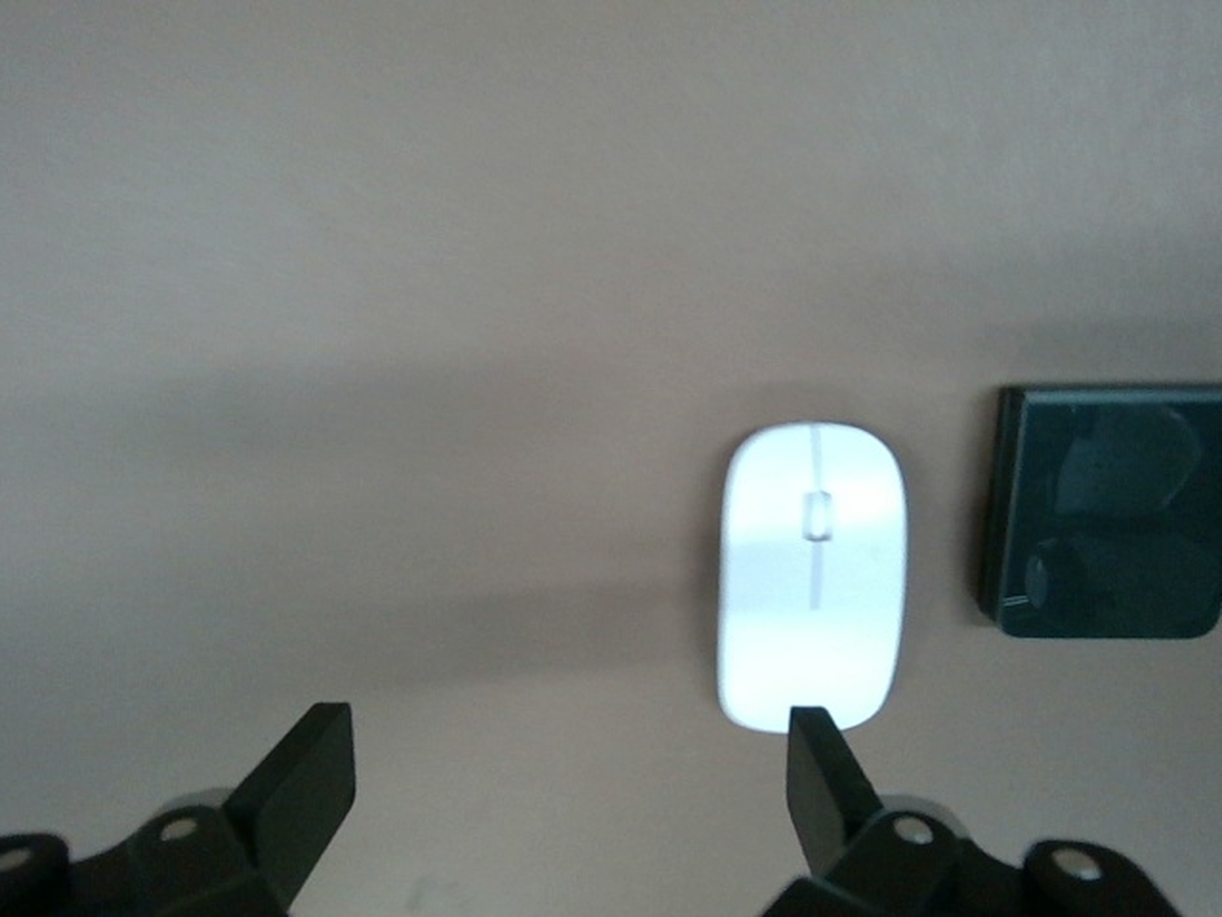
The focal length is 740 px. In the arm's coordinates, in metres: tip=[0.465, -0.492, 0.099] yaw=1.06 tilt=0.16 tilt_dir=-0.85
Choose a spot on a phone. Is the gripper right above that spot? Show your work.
Phone: at (1108, 509)
Where the gripper would land: (602, 574)
Error right in the image ≈ 0.163 m
Error up in the image ≈ 0.027 m
Image right, in the arm's axes = (cos(yaw), sin(yaw)) = (cos(1.06), sin(1.06)) = (0.489, 0.872)
Image up, in the arm's axes = (-sin(yaw), cos(yaw)) = (-0.872, 0.489)
Move = error right × image right + error up × image up = 0.163 × (0.489, 0.872) + 0.027 × (-0.872, 0.489) = (0.056, 0.155) m
New position = tip + move = (0.465, -0.492) + (0.056, 0.155) = (0.521, -0.337) m
Distance to move = √(0.056² + 0.155²) = 0.165 m
Lined up (within 0.02 m)? 0.165 ≥ 0.02, so no
